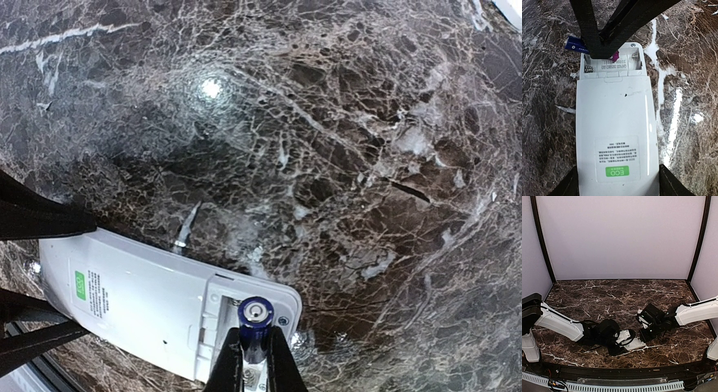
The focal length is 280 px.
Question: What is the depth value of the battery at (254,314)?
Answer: 7.5 centimetres

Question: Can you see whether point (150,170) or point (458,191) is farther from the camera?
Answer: point (150,170)

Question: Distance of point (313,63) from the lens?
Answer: 9.8 centimetres

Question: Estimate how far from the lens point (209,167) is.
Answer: 11.1 centimetres

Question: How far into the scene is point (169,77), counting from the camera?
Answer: 11.2 centimetres

